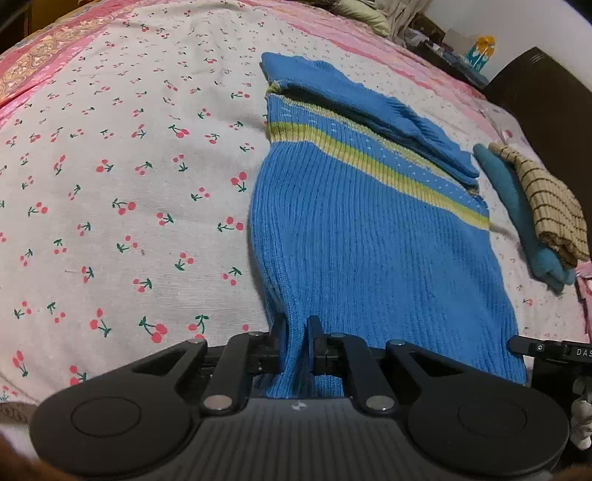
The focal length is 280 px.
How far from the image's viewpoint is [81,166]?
0.155 metres

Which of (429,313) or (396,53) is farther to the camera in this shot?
(396,53)

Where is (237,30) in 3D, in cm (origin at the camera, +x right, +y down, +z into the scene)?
(-11.0, -41.0, 36.4)

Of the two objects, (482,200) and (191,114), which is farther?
(482,200)

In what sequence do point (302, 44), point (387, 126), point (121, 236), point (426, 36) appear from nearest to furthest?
point (121, 236) < point (387, 126) < point (302, 44) < point (426, 36)

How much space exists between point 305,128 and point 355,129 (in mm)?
76

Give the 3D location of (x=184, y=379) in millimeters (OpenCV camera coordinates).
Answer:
(-33, 36, 70)

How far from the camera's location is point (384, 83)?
1.592 ft

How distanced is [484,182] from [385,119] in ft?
0.931

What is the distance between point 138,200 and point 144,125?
0.076 metres

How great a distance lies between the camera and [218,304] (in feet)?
0.534

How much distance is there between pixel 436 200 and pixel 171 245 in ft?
0.898

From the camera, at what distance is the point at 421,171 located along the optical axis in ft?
0.988

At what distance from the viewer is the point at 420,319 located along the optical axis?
0.207 m

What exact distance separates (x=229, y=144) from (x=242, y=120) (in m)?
0.045

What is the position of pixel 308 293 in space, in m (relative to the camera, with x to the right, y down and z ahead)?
(0.006, 0.024, 0.179)

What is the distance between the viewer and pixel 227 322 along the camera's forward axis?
16.0cm

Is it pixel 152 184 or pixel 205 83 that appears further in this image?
pixel 205 83

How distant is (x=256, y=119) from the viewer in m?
0.238

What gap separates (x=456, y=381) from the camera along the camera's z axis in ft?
0.203

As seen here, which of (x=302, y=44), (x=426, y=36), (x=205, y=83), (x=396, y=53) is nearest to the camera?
(x=205, y=83)

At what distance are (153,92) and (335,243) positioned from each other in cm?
22.5

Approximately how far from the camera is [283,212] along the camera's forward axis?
201 mm
